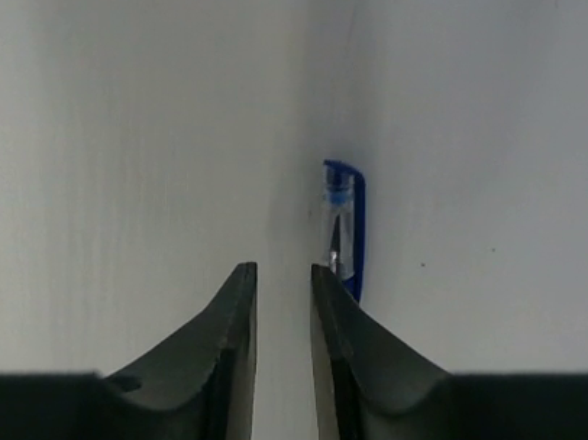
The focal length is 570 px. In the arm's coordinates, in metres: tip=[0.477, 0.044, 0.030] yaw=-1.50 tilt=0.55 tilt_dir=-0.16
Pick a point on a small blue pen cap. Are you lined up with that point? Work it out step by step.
Small blue pen cap: at (343, 194)
Spot straight below the gripper: (274, 245)
Error right in the image ≈ 0.020 m
Error up in the image ≈ 0.015 m
Image right, in the arm's axes = (cos(yaw), sin(yaw)) = (cos(-1.50), sin(-1.50)) = (0.071, -0.997)
Image up, in the arm's axes = (-sin(yaw), cos(yaw)) = (0.997, 0.071)
Move = error right × image right + error up × image up = 0.020 × (0.071, -0.997) + 0.015 × (0.997, 0.071) = (0.016, -0.019) m
New position = tip + move = (0.477, 0.044) + (0.016, -0.019) = (0.493, 0.025) m
Length of the move = √(0.016² + (-0.019)²) = 0.025 m
Lined up (within 0.02 m)? 0.025 ≥ 0.02, so no
